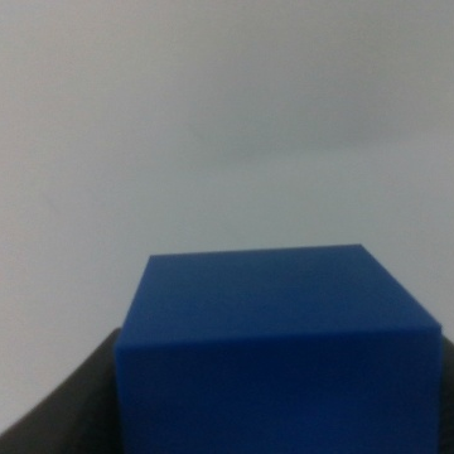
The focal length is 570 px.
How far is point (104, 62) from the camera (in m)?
0.189
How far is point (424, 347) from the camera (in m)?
0.103
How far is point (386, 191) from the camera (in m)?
0.210
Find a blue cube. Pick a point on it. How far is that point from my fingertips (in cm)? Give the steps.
Where the fingertips would meet: at (275, 376), depth ≈ 11.9 cm
Blue cube: at (278, 347), depth ≈ 10.2 cm
Ahead = object depth - fingertip depth = 10.2 - 11.9 = -1.7 cm
Right of the fingertips ≈ 0.0 cm
Down from the fingertips ≈ -1.0 cm
Total distance = sqrt(ahead^2 + right^2 + down^2) = sqrt((-1.7)^2 + 0.0^2 + (-1.0)^2) = 2.0 cm
